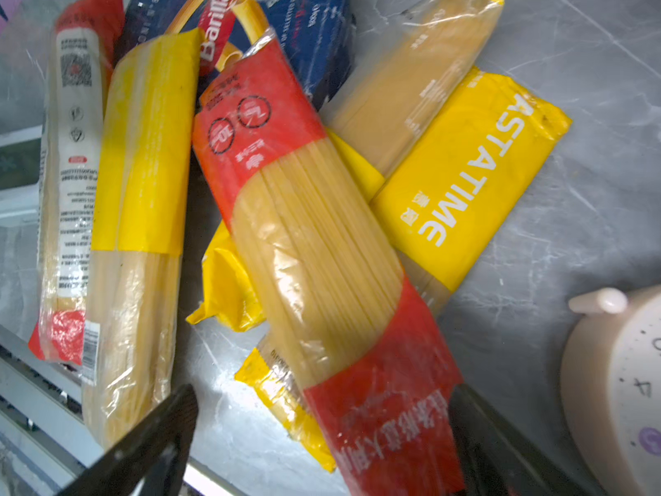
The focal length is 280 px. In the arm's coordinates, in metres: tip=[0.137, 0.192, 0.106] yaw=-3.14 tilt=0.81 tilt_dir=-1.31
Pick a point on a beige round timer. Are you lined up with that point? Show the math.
Beige round timer: at (631, 350)
Spot straight below the gripper: (341, 377)
Offset right in the picture ≈ 0.137 m
Offset up in the picture ≈ 0.012 m
Picture right, in the arm's axes = (cos(yaw), sin(yaw)) = (cos(-3.14), sin(-3.14)) = (-1.000, -0.002)
Picture up, in the arm's axes = (-sin(yaw), cos(yaw)) = (0.002, -1.000)
Move = offset right * picture right + offset up * picture up = 0.137 * (-1.000, -0.002) + 0.012 * (0.002, -1.000) = (-0.137, -0.012) m
Target = tip + move = (0.137, 0.192) + (-0.137, -0.012) = (0.000, 0.180) m
Length of the move = sqrt((-0.137)^2 + (-0.012)^2) = 0.138 m
Lined up (within 0.02 m)? 0.138 >= 0.02, so no
